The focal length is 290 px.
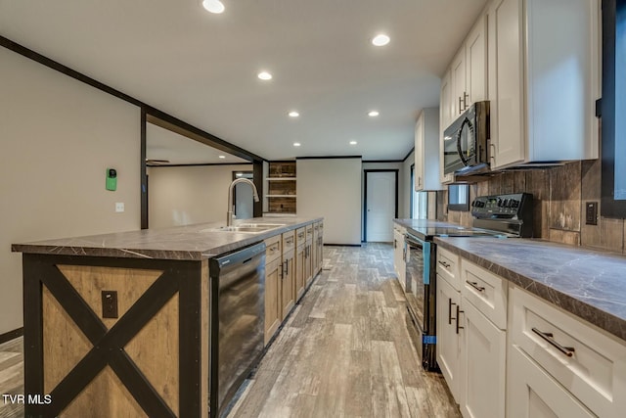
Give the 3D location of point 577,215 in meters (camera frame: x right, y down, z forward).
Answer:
(1.33, 0.03, 1.43)

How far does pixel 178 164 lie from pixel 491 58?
30.7 feet

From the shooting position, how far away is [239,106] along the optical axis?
376 centimetres

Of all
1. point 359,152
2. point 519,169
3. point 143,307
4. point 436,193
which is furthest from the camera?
point 359,152

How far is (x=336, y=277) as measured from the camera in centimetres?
436

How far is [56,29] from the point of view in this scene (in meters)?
2.11

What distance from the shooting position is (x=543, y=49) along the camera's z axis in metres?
1.37

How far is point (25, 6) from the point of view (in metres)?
1.87

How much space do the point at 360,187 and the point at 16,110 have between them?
622cm

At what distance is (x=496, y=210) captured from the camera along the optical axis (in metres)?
2.07

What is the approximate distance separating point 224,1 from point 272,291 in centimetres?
202

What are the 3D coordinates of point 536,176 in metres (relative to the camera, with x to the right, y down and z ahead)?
(1.38, -0.20, 1.77)

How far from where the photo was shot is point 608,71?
1.26m

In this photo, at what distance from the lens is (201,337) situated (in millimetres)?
1248

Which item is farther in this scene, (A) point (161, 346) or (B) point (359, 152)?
(B) point (359, 152)

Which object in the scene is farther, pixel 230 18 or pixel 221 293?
pixel 230 18

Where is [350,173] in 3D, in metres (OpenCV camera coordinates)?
(0.98, -0.91, 7.40)

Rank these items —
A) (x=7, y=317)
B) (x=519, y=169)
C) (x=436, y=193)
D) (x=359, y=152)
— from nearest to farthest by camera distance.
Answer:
(x=519, y=169) → (x=7, y=317) → (x=436, y=193) → (x=359, y=152)

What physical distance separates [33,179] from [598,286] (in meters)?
3.63

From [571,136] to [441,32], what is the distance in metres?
1.27

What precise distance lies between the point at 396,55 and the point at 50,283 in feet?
9.13

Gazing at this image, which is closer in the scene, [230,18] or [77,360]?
[77,360]

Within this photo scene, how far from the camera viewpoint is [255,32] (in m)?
2.13
